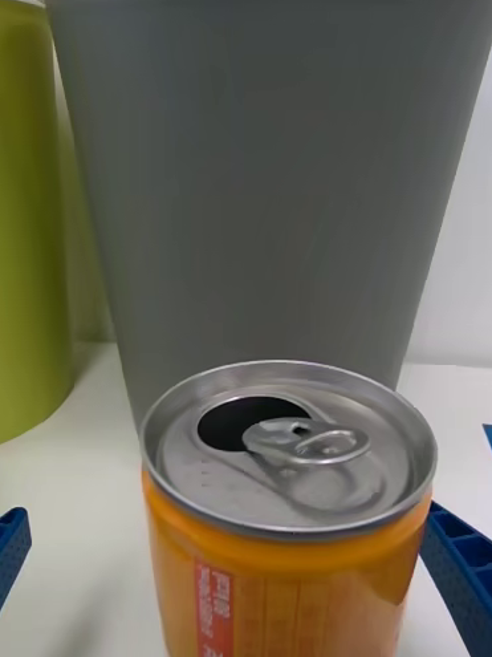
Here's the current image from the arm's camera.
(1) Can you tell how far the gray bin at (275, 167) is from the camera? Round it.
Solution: around 19cm
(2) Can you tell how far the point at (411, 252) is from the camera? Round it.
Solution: around 23cm
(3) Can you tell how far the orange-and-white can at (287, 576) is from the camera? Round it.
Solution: around 7cm
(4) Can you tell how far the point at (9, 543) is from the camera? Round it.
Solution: around 13cm
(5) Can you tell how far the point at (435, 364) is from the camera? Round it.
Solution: around 42cm
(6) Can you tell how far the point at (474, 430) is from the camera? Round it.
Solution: around 33cm
